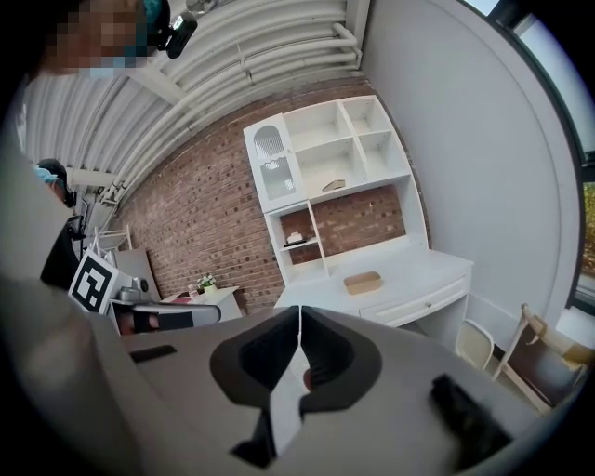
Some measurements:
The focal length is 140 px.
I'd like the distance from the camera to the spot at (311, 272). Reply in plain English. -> From where the picture was taken, the spot at (311, 272) is about 101.1cm away.
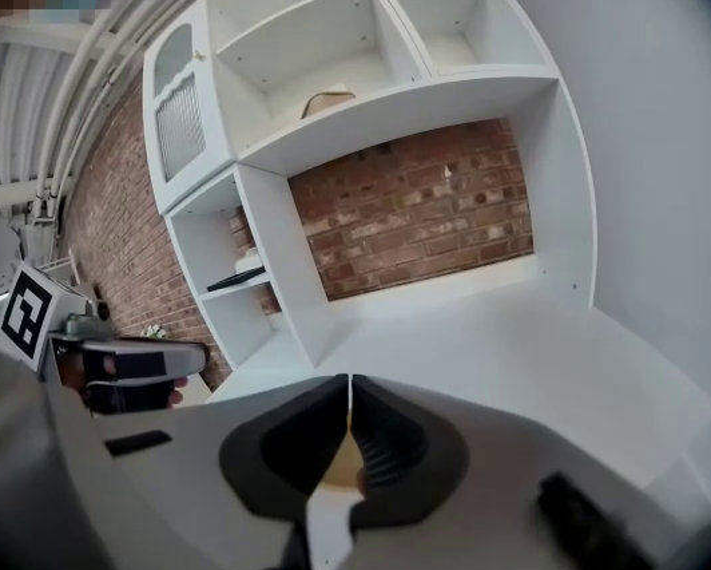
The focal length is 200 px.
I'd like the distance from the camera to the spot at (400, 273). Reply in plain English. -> From where the picture was taken, the spot at (400, 273) is about 68.9cm away.
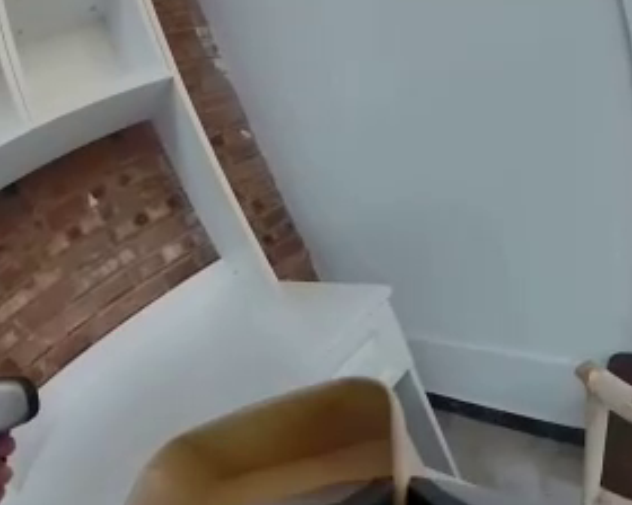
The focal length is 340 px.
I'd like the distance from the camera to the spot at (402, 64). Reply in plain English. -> From where the picture was taken, the spot at (402, 64) is about 68.1cm away.
